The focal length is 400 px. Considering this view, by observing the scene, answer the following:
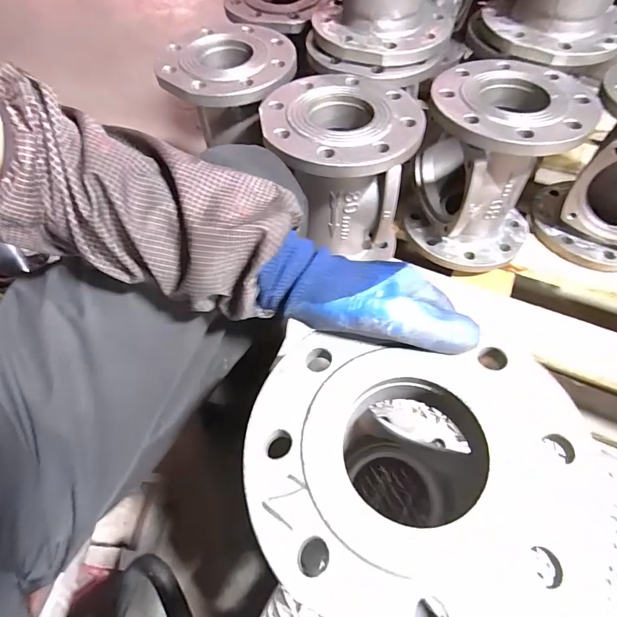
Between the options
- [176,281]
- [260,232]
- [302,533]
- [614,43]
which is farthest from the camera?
[614,43]

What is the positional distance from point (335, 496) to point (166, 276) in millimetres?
176

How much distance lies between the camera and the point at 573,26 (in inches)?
19.80

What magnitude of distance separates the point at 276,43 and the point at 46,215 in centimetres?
45.4

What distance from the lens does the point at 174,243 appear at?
0.263 m

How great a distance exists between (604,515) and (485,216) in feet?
1.262

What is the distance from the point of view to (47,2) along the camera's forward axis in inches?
64.13

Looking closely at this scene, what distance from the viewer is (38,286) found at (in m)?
0.321

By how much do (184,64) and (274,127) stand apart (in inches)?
7.69

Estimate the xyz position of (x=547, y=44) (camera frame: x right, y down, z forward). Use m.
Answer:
(0.311, -0.344, 0.518)

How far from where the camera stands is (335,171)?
418mm

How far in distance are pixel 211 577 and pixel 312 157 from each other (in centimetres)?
58.4

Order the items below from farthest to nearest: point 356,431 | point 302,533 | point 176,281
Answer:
point 356,431
point 176,281
point 302,533

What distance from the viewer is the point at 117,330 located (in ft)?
1.034

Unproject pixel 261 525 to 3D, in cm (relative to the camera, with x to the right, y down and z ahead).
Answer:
(-2.5, 11.8, 21.5)

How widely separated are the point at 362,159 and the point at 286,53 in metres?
0.254

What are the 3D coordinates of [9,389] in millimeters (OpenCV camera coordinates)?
(-230, 62, 303)

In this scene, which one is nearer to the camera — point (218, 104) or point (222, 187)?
point (222, 187)

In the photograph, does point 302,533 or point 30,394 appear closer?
point 302,533

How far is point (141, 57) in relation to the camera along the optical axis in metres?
1.444

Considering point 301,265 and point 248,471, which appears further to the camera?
point 301,265

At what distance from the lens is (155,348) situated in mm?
321

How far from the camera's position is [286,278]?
0.850 ft
